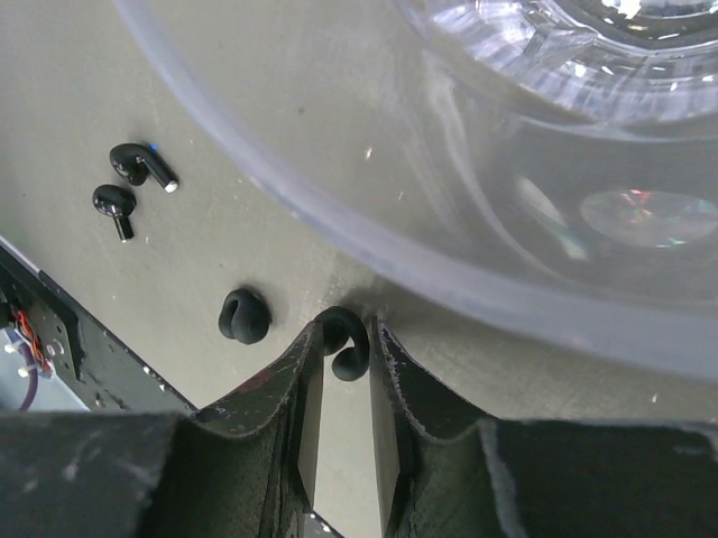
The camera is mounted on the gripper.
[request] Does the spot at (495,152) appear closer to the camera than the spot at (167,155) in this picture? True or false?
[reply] True
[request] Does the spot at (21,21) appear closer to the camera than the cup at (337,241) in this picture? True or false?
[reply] False
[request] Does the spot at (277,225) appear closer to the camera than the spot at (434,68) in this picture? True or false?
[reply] False
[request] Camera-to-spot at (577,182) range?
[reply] Approx. 0.102 meters
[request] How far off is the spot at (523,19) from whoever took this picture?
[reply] Approx. 0.095 meters
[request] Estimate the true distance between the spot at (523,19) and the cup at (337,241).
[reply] Approx. 0.083 meters
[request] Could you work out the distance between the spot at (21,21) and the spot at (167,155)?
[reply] Approx. 0.107 meters
